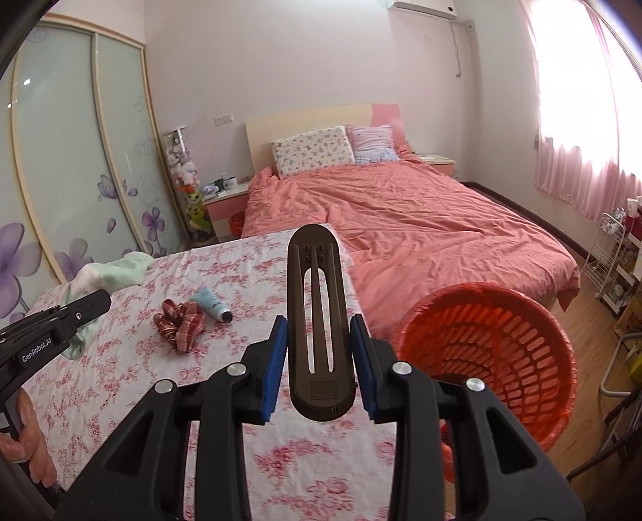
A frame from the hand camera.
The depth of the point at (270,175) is 1.941 meters.
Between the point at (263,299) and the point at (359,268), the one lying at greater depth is the point at (359,268).
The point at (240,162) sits 2.119 meters from the camera.
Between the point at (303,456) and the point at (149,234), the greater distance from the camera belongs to the point at (149,234).
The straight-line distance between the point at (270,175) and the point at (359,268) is 1.471 meters.
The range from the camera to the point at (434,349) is 0.379 meters.
